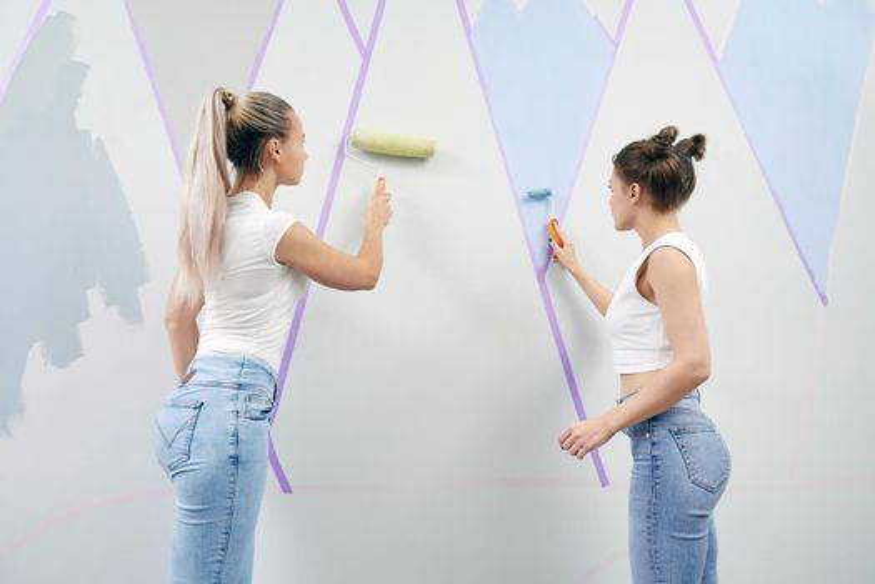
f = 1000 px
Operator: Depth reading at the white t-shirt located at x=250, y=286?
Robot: 2.29m
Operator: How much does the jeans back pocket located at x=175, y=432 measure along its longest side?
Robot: 0.16m
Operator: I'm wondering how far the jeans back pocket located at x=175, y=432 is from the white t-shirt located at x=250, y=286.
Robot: 0.37m
